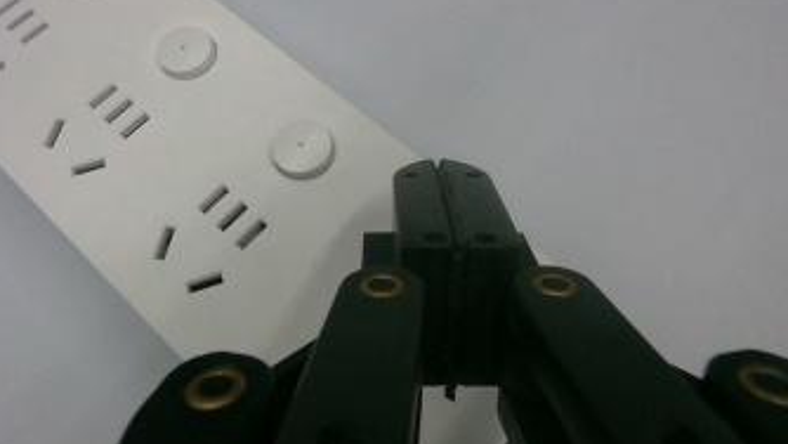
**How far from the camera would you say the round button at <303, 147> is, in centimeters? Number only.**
12

